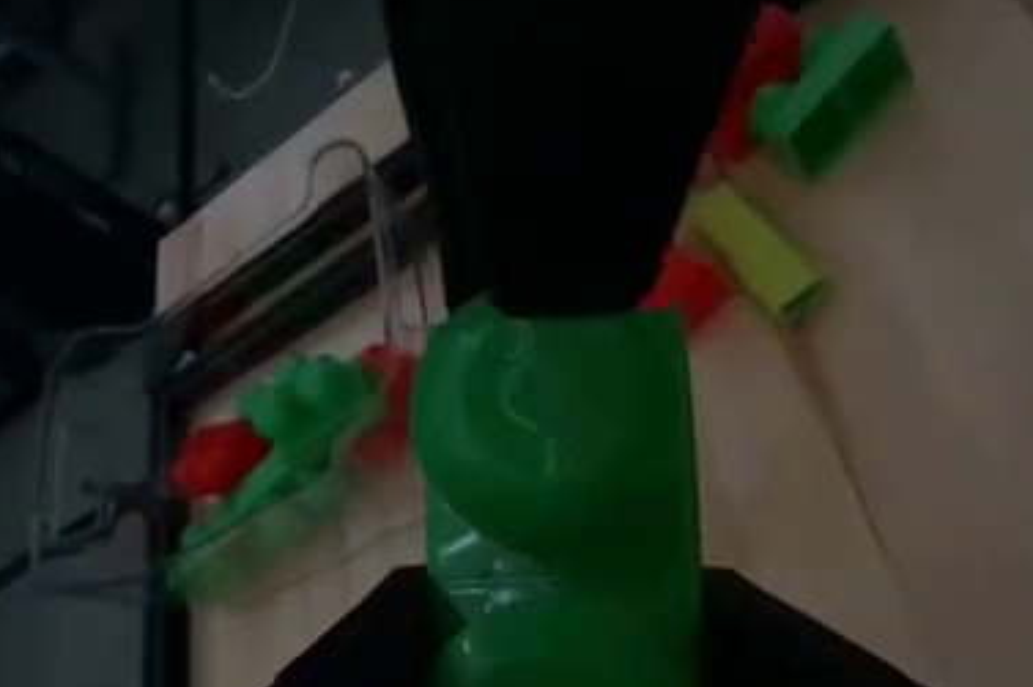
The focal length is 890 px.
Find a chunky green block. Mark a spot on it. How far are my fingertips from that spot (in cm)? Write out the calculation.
Where the fingertips would meet: pixel (581, 611), depth ≈ 11.0 cm
Chunky green block: pixel (812, 116), depth ≈ 37.5 cm
Forward = object depth - fingertip depth = 37.5 - 11.0 = 26.5 cm
Right of the fingertips ≈ 12.3 cm
Down from the fingertips ≈ -16.4 cm
Distance = √(forward² + right² + down²) = √(26.5² + 12.3² + (-16.4)²) = 33.5 cm
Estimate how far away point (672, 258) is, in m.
0.391
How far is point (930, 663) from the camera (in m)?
0.304
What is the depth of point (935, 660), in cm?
30.4
